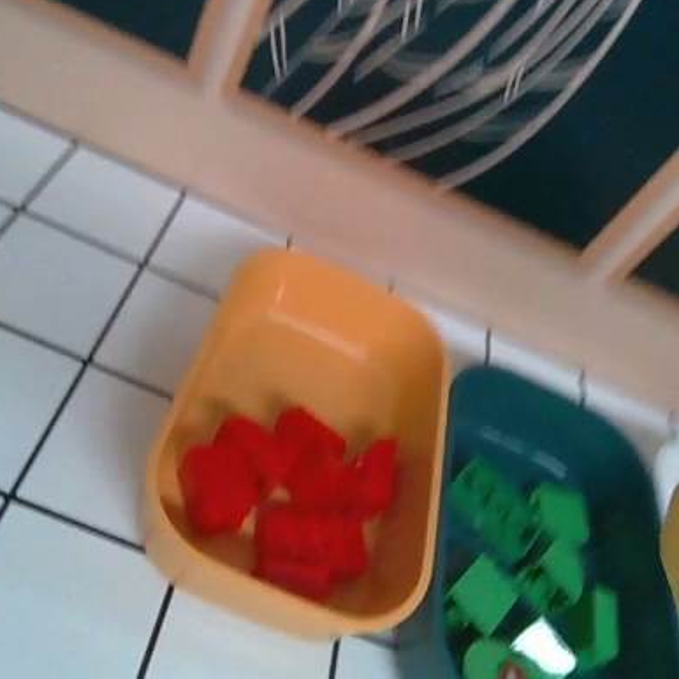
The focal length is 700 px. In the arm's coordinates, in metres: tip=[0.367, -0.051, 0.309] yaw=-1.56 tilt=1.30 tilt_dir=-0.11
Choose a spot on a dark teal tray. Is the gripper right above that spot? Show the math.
Dark teal tray: at (553, 540)
Where the gripper would land: below the picture
Gap right in the picture ≈ 0.293 m
Gap up in the picture ≈ 0.164 m
Picture right, in the arm's axes = (cos(yaw), sin(yaw)) = (cos(-1.56), sin(-1.56)) = (0.011, -1.000)
Picture up, in the arm's axes = (-sin(yaw), cos(yaw)) = (1.000, 0.011)
Move = gap right × picture right + gap up × picture up = 0.293 × (0.011, -1.000) + 0.164 × (1.000, 0.011) = (0.167, -0.291) m
New position = tip + move = (0.367, -0.051) + (0.167, -0.291) = (0.534, -0.342) m
Distance to move = √(0.167² + (-0.291)²) = 0.336 m
Lined up (within 0.02 m)? 0.336 ≥ 0.02, so no
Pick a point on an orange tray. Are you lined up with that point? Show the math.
Orange tray: at (319, 336)
Where the gripper would land: below the picture
Gap right in the picture ≈ 0.128 m
Gap up in the picture ≈ 0.300 m
Picture right, in the arm's axes = (cos(yaw), sin(yaw)) = (cos(-1.56), sin(-1.56)) = (0.011, -1.000)
Picture up, in the arm's axes = (-sin(yaw), cos(yaw)) = (1.000, 0.011)
Move = gap right × picture right + gap up × picture up = 0.128 × (0.011, -1.000) + 0.300 × (1.000, 0.011) = (0.301, -0.125) m
New position = tip + move = (0.367, -0.051) + (0.301, -0.125) = (0.668, -0.176) m
Distance to move = √(0.301² + (-0.125)²) = 0.326 m
Lined up (within 0.02 m)? 0.326 ≥ 0.02, so no
